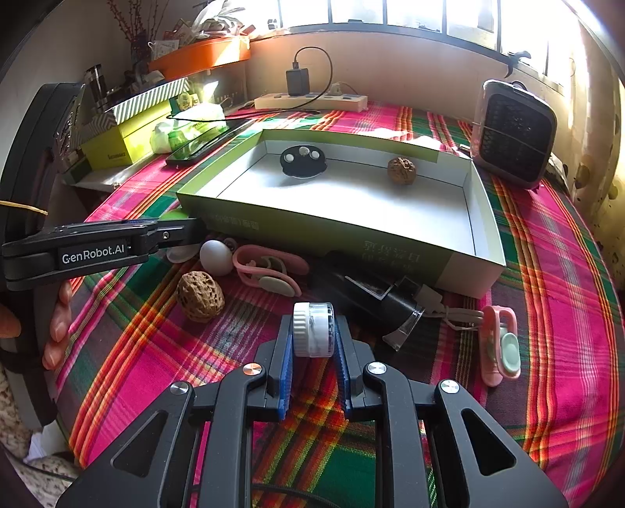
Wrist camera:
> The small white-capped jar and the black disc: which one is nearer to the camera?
The small white-capped jar.
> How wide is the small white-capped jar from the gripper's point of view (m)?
0.019 meters.
